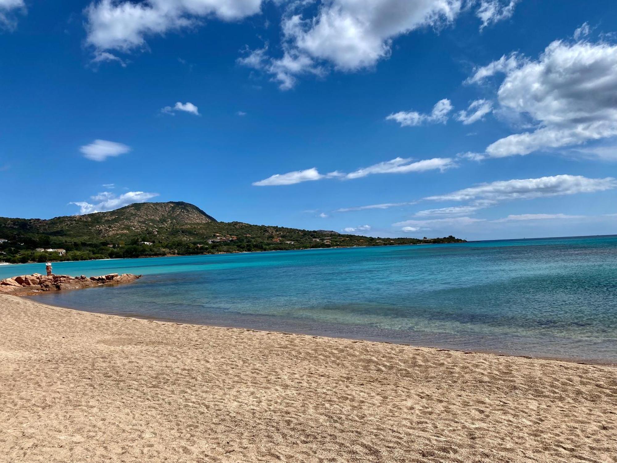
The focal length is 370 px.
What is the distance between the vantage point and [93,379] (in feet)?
26.0

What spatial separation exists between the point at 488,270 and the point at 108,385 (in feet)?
128

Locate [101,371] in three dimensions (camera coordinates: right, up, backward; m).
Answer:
(-4.77, -3.23, -8.52)

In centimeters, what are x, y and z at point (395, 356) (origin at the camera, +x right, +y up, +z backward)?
(227, -329, -967)

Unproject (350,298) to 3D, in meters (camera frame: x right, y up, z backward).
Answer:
(2.54, -4.05, -22.23)

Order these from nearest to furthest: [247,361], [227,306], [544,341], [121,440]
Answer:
[121,440], [247,361], [544,341], [227,306]

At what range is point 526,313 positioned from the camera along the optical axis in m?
15.7

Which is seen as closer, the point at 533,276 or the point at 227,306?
the point at 227,306

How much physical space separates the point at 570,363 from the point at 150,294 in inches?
1074

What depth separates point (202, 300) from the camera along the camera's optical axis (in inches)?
953

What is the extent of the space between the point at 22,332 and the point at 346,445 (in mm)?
14159

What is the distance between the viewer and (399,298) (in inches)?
846

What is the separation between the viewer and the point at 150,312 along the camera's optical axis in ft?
64.5

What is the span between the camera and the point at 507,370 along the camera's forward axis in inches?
329

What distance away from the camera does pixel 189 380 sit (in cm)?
794

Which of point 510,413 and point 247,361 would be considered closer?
point 510,413

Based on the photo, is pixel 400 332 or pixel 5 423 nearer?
pixel 5 423

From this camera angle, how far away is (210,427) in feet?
18.5

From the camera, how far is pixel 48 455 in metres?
4.73

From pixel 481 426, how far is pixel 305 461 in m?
2.80

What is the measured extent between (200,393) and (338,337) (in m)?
6.38

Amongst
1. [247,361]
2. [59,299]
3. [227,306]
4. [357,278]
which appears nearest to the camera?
[247,361]

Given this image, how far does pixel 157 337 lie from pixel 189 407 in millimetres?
6999
